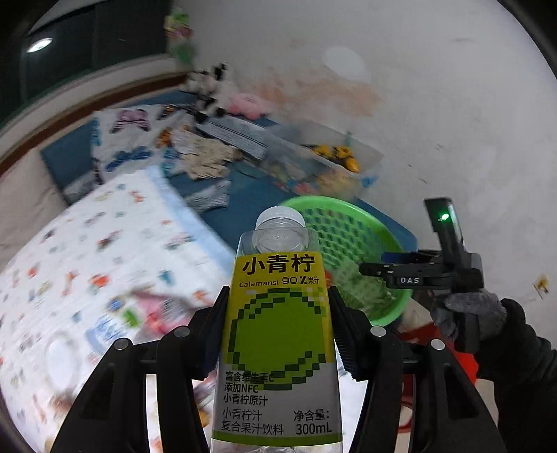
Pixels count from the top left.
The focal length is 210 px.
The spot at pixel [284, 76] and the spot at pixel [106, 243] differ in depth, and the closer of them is the spot at pixel [106, 243].
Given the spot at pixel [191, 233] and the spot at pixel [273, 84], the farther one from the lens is the spot at pixel [273, 84].
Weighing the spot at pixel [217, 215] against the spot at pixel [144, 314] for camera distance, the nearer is the spot at pixel [144, 314].
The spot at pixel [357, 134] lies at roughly 81.8 cm from the camera.
